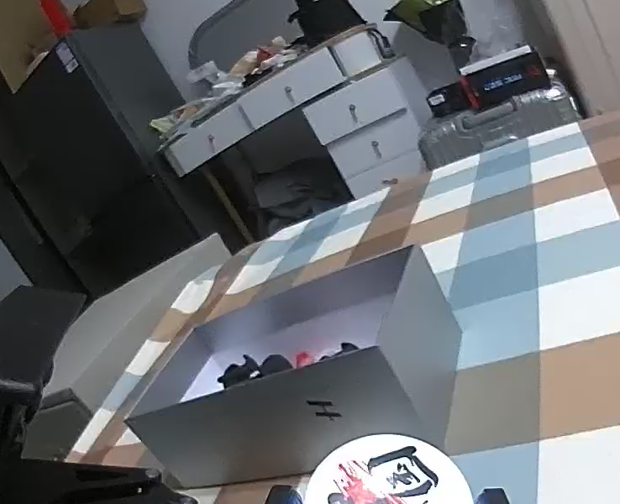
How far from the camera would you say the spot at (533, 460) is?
I'd say 18.4 cm.
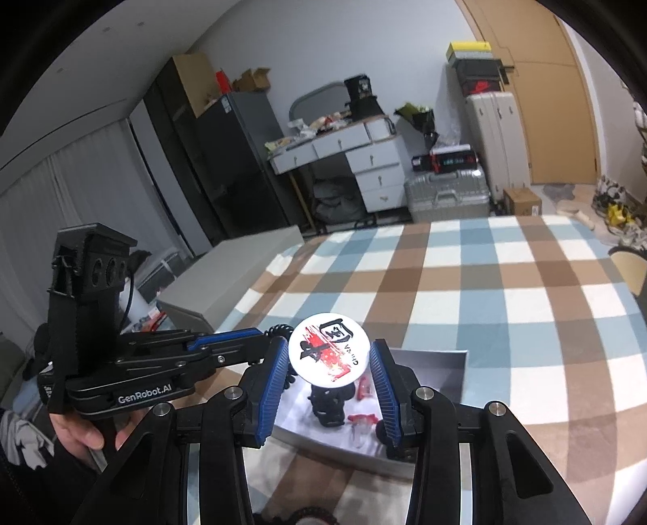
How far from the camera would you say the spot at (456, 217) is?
I'd say 120.9 cm.
